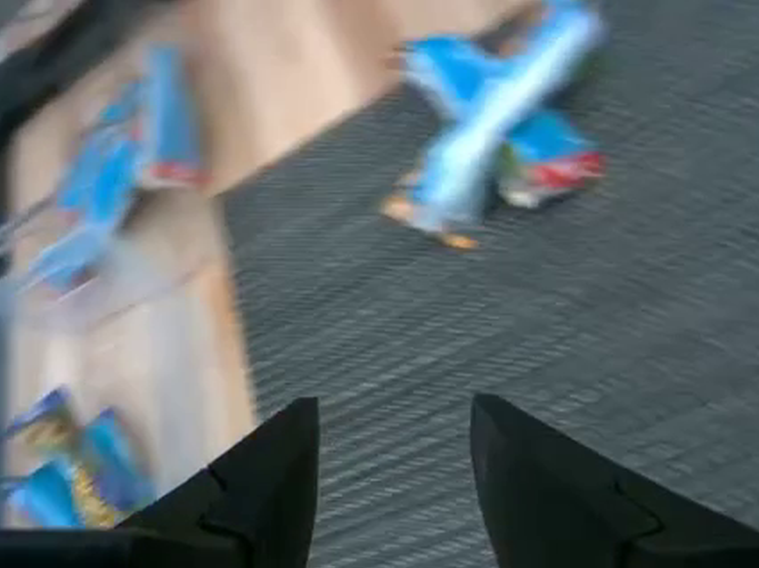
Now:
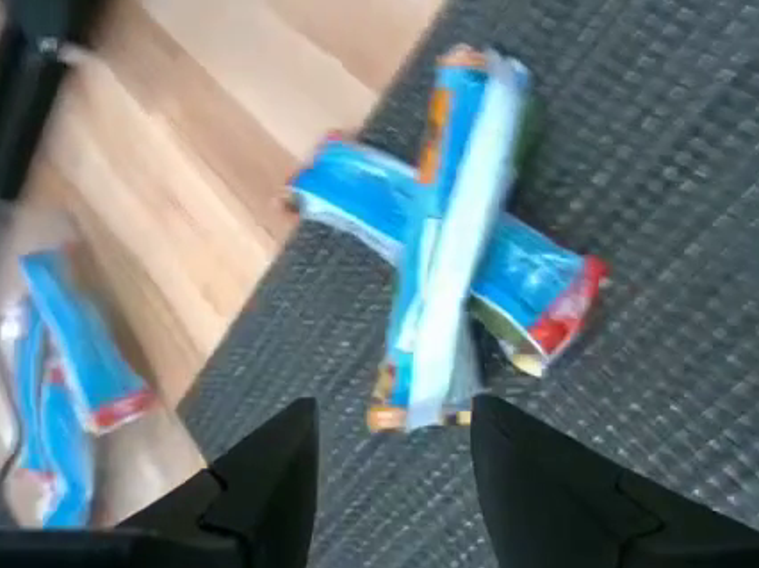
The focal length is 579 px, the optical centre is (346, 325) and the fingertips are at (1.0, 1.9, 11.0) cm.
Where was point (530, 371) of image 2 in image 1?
[523, 204]
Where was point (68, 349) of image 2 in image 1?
[160, 114]
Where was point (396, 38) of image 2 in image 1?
out of view
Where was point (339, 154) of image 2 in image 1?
[445, 45]
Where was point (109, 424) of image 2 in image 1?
[165, 177]
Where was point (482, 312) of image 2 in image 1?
[506, 156]
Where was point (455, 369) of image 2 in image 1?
[468, 196]
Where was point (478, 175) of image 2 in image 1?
[539, 76]
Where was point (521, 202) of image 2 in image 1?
[567, 98]
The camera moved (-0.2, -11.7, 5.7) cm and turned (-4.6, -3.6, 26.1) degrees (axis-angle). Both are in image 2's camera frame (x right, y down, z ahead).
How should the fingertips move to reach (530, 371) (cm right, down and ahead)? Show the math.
Match in image 1: (523, 204)
Lens distortion: small
Corrected for the turn = (523, 204) rotated by (4.6, 3.6, -26.1) degrees = (482, 76)
Disparity in y = 76 - 371 = -295 px
Pixels from centre = 76 - 325 = -249 px
Depth = (focal length * move down - pixels from centre * move ahead) / disparity = (579 * (-11.7) - (-249) * 5.7) / (-295) = (-6774.3 - (-1419.3)) / (-295) = -5355 / (-295) = 18.2 cm
Right of the camera = (x - centre x) * depth / focal length = (530 - 346) * 18.2 / 579 = 5.8 cm
Down from the camera = (y - centre y) * depth / focal length = (371 - 325) * 18.2 / 579 = 1.4 cm
Offset = (right, down, depth) - fingertips = (5.8, 1.4, 18.2) - (1.0, 1.9, 11.0) = (4.8, -0.5, 7.2) cm
Between the fingers? no
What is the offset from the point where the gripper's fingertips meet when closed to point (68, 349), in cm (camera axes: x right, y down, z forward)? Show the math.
Match in image 1: (160, 114)
Lens distortion: small
Corrected for the turn = (160, 114) rotated by (4.6, 3.6, -26.1) degrees = (110, 164)
Disparity in y = 164 - 349 = -185 px
Pixels from centre = 164 - 325 = -161 px
Depth = (focal length * move down - pixels from centre * move ahead) / disparity = (579 * (-11.7) - (-161) * 5.7) / (-185) = (-6774.3 - (-917.7)) / (-185) = -5856.6 / (-185) = 31.7 cm
Right of the camera = (x - centre x) * depth / focal length = (68 - 346) * 31.7 / 579 = -15.2 cm
Down from the camera = (y - centre y) * depth / focal length = (349 - 325) * 31.7 / 579 = 1.3 cm
Offset = (right, down, depth) - fingertips = (-15.2, 1.3, 31.7) - (1.0, 1.9, 11.0) = (-16.2, -0.6, 20.7) cm
Between the fingers? no
